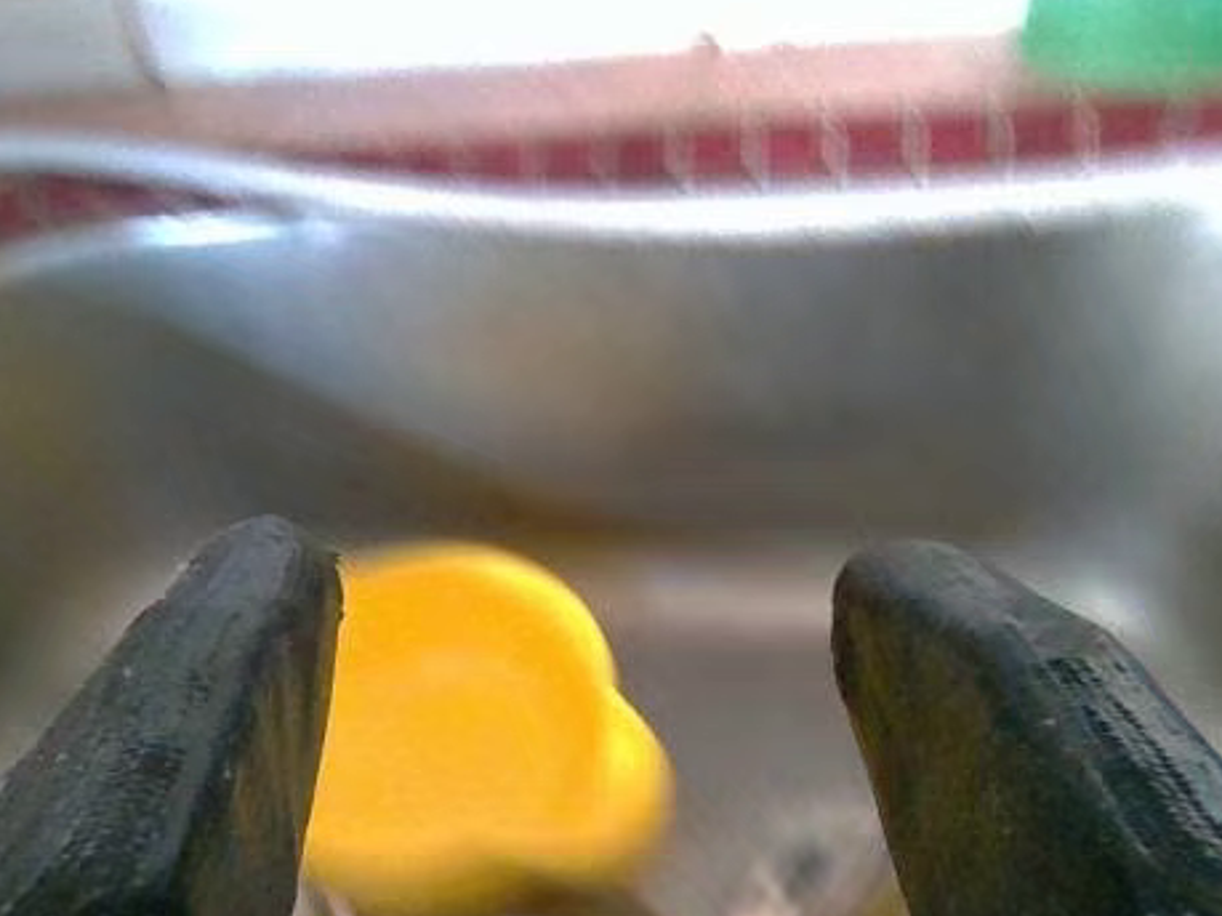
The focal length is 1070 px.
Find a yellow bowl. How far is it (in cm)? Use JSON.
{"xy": [491, 768], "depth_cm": 26.6}
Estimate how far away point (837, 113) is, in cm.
27.8
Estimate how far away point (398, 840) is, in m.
0.256
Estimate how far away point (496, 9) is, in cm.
33.6
